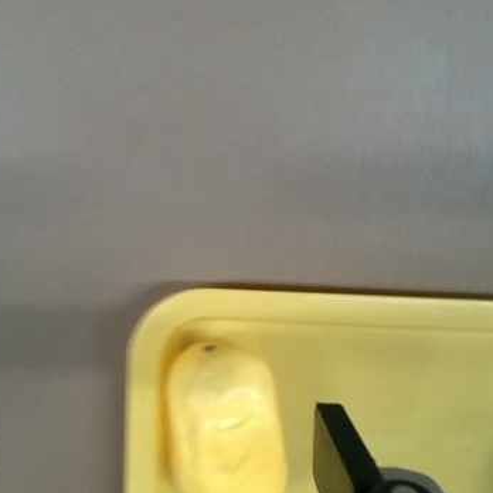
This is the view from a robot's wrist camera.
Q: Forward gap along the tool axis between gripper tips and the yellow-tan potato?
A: About 6.9 centimetres.
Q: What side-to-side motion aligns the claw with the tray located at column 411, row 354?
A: Roughly 11.7 centimetres right for the tray.
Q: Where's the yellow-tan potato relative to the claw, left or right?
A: right
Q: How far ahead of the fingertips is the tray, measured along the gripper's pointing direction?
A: 9.6 centimetres.
